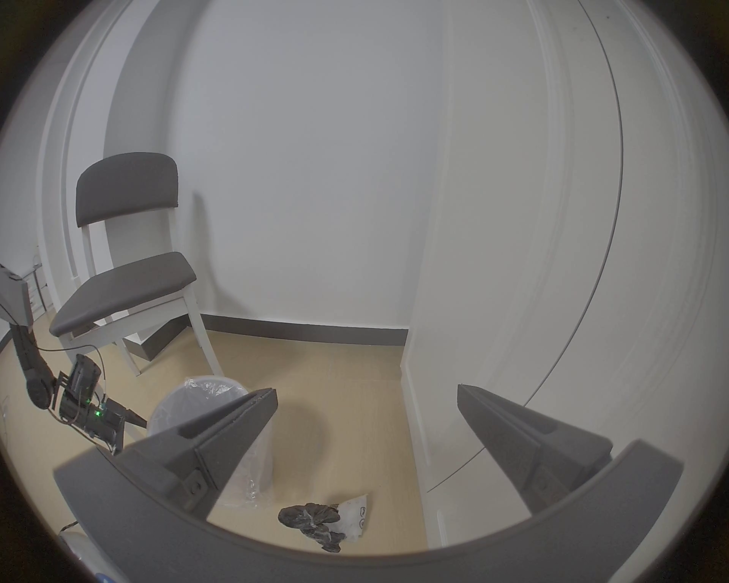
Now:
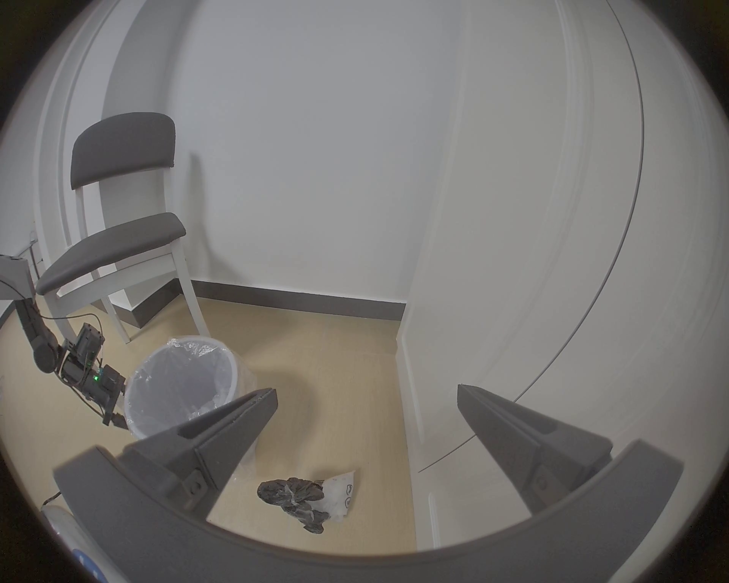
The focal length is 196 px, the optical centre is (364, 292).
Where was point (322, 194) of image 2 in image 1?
[322, 231]
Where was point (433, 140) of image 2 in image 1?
[424, 172]
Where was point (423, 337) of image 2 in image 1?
[425, 367]
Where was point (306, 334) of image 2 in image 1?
[314, 365]
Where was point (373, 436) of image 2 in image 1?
[383, 460]
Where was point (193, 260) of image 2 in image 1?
[201, 296]
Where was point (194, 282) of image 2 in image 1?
[202, 317]
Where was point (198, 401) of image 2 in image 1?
hidden
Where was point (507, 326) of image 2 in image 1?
[494, 365]
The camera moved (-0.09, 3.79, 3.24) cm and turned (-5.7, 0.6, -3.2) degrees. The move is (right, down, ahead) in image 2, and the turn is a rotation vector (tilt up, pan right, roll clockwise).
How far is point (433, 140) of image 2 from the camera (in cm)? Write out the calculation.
Match in image 1: (424, 172)
Lens distortion: too large to triangulate
Estimated depth ≈ 49.9 cm
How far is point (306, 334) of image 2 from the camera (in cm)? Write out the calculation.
Match in image 1: (314, 365)
Lens distortion: small
Without the rotation = (314, 365) rotated by (5.7, -0.6, 3.2) degrees = (310, 341)
Parallax in y = 341 − 334 = 7 px, too small to triangulate
Estimated depth ≈ 71.4 cm
